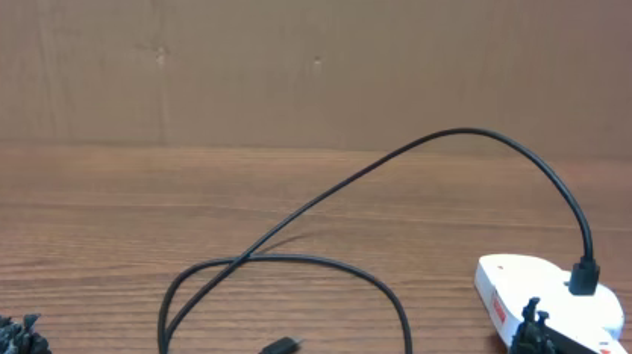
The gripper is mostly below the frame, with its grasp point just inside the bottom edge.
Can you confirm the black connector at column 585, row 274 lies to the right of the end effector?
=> yes
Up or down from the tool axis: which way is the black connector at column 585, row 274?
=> down
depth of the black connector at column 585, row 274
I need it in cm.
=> 28.8 cm
